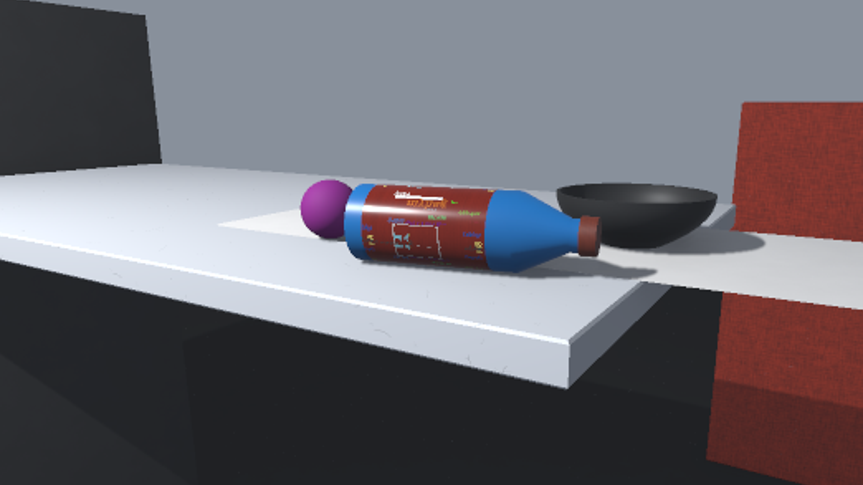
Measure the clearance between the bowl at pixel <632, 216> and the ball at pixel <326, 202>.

about 18.9cm

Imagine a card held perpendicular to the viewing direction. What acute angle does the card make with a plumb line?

about 12°

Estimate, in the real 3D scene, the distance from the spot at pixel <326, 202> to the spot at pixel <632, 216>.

about 27.6cm

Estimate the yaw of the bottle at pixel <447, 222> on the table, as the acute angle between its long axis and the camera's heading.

about 67°

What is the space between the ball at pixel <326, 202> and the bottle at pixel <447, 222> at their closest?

about 5.2cm

